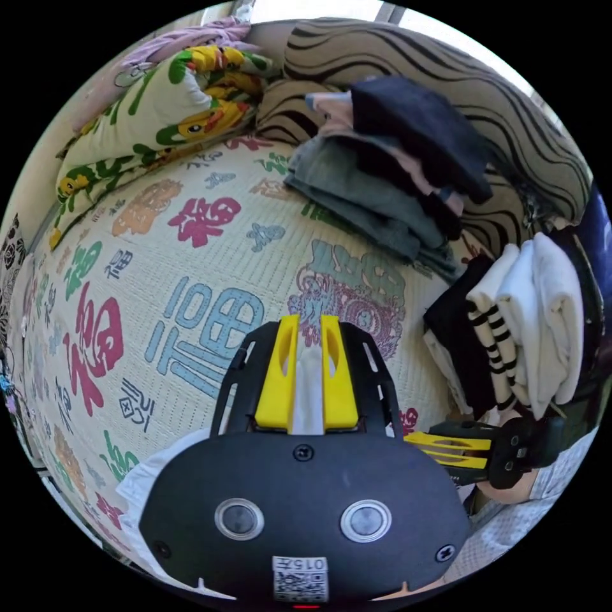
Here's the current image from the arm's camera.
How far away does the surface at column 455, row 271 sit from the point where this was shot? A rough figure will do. 41 centimetres
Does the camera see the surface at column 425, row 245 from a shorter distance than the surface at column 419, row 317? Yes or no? no
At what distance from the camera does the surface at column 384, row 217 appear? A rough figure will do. 35 centimetres
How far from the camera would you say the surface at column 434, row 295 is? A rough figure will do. 37 centimetres
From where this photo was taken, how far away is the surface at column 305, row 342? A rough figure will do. 25 centimetres
